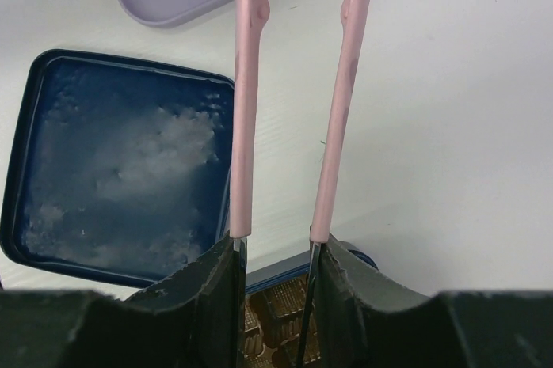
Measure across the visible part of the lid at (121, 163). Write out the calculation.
Actual size ≈ 19.3 cm
Opposite edges: (103, 281), (138, 60)
Size in pixels = √((138 - 103)² + (281 - 60)²) = 224 px
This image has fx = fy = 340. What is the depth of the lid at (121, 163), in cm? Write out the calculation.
Distance from the camera = focal length · actual size / size in pixels = 340 · 19.3 / 224 = 29.3 cm
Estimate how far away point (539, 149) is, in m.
0.291
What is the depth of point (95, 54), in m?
0.293
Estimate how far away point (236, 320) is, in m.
0.114
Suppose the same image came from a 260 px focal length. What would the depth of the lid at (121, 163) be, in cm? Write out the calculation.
Distance from the camera = focal length · actual size / size in pixels = 260 · 19.3 / 224 = 22.4 cm
